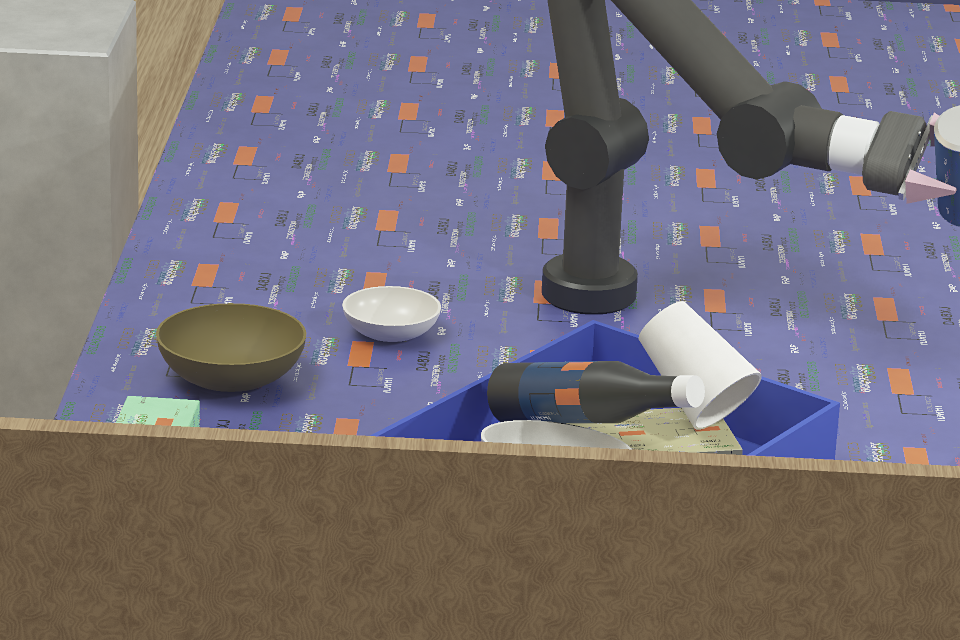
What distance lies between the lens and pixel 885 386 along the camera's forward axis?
3106 mm

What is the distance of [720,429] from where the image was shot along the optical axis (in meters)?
2.897

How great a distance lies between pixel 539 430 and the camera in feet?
9.295

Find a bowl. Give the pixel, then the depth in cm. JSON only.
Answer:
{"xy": [231, 345], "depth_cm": 311.2}

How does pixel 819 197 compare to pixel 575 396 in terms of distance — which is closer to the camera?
pixel 575 396

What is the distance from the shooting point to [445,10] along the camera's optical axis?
4236mm

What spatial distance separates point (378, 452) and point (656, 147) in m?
1.602

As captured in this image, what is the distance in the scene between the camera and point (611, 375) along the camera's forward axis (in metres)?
2.779

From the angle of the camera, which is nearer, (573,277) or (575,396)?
(575,396)

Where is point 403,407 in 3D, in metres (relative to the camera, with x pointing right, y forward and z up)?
(-0.079, 3.017, -0.090)

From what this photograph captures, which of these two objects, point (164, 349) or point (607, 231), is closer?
point (164, 349)

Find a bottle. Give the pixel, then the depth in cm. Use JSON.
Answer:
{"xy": [585, 392], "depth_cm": 278.8}

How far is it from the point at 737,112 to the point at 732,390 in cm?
30.7

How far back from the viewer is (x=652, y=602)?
224.9 centimetres

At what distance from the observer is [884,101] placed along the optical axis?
3.940 m

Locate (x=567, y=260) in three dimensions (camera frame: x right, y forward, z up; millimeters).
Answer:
(98, 3263, 66)

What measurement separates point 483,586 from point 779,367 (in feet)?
3.146

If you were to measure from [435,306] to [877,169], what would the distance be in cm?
51.9

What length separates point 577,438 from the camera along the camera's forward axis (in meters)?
2.832
